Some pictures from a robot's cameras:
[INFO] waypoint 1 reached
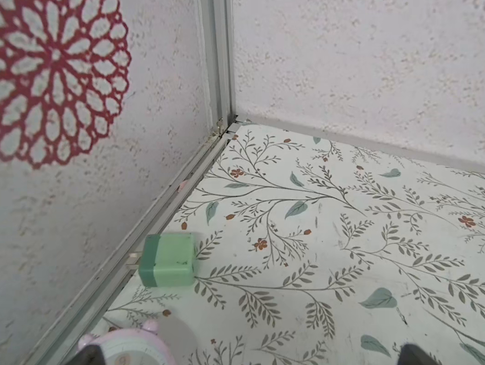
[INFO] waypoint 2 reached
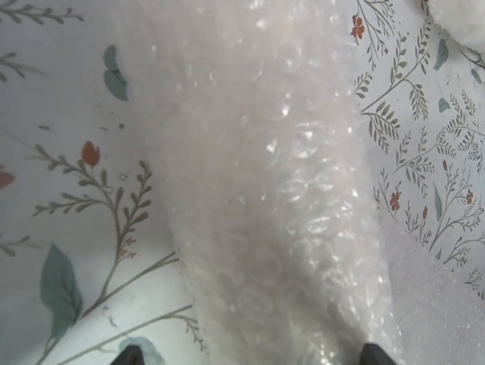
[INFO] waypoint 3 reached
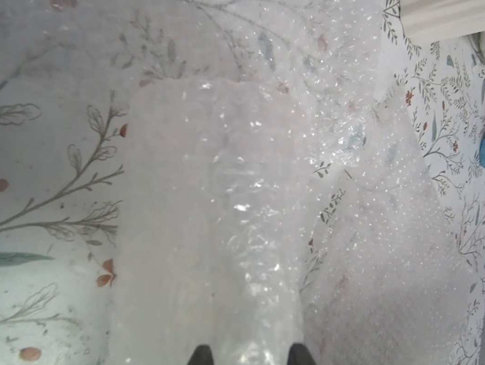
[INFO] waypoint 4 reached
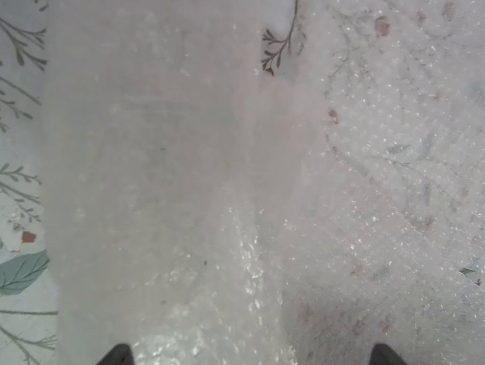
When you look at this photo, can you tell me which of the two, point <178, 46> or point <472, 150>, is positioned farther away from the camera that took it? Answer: point <472, 150>
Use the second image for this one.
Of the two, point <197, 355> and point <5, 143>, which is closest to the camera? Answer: point <5, 143>
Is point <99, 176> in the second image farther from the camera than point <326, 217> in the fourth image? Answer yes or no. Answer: no
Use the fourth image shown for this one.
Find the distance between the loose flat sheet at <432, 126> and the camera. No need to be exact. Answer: 246 mm
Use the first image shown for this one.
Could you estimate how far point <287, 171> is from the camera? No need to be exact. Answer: 377 mm
